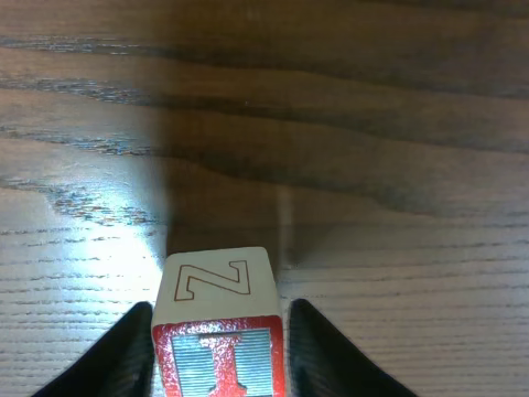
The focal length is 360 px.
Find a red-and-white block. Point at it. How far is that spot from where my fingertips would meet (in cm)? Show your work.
Where the fingertips would meet: pixel (216, 328), depth ≈ 9.5 cm
Red-and-white block: pixel (216, 321), depth ≈ 7.9 cm
Forward = object depth - fingertip depth = 7.9 - 9.5 = -1.6 cm
Right of the fingertips ≈ 0.0 cm
Down from the fingertips ≈ -0.7 cm
Total distance = √(forward² + right² + down²) = √((-1.6)² + 0.0² + (-0.7)²) = 1.7 cm
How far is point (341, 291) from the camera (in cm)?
11.3
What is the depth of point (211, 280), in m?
0.089
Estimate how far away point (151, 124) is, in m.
0.094
